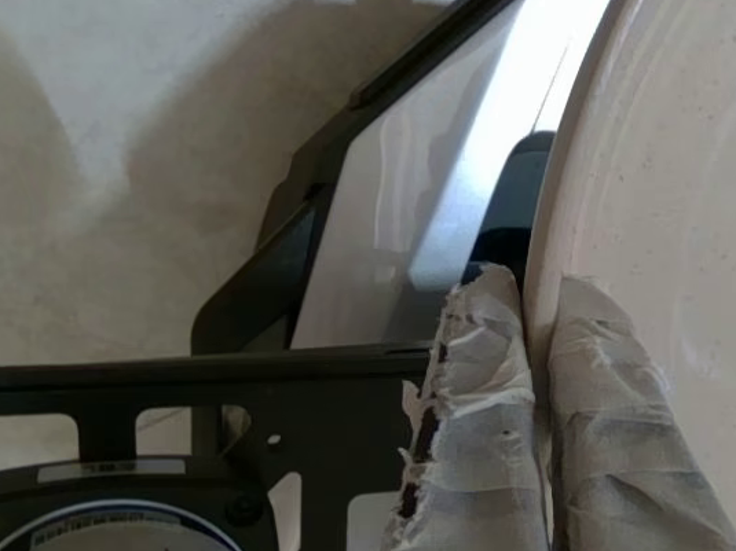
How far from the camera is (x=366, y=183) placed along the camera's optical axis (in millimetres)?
502

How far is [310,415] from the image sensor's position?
0.277 metres

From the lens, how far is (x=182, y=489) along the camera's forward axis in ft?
0.846

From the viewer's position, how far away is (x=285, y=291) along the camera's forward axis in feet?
1.696

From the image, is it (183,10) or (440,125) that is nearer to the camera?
(440,125)

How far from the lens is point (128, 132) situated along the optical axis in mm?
688

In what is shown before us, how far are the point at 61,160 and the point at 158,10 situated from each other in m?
0.129

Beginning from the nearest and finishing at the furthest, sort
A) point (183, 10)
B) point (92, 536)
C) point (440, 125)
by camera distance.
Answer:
point (92, 536) < point (440, 125) < point (183, 10)

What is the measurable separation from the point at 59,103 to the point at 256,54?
0.473 feet

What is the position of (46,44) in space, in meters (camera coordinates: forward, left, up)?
(0.661, 0.220, 0.158)

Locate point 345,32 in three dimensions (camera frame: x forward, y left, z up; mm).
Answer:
(706, 14, 184)

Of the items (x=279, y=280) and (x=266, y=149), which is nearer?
(x=279, y=280)

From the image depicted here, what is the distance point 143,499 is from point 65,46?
48.9 centimetres

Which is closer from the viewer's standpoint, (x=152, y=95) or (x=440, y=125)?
(x=440, y=125)

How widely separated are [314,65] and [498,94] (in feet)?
0.815

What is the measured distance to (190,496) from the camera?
258 mm

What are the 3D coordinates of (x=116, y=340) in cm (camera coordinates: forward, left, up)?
(72.8, 19.6, -5.3)

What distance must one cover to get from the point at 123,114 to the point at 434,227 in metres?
0.291

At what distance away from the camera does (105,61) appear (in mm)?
672

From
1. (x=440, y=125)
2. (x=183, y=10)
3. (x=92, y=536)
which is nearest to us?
(x=92, y=536)

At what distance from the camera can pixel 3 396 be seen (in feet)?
0.880

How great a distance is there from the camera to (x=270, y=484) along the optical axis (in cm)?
27.7
